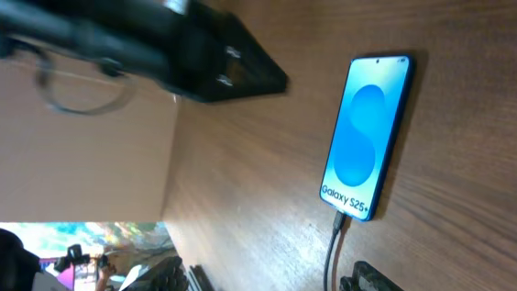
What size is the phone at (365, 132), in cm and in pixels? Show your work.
Actual span ≈ 15.9 cm
Endpoints: (345, 213), (384, 56)
Span in the image = √((384 − 345)² + (213 − 56)²) = 162 px
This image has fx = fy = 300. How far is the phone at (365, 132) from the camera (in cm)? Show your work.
Distance from the camera = focal length × actual span / span in the image = 300 × 15.9 / 162 = 29.4 cm
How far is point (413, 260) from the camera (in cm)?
25.3
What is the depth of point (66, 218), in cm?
83.1
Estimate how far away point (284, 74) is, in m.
0.256
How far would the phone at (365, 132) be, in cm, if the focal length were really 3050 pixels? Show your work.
Distance from the camera = focal length × actual span / span in the image = 3050 × 15.9 / 162 = 299.4 cm
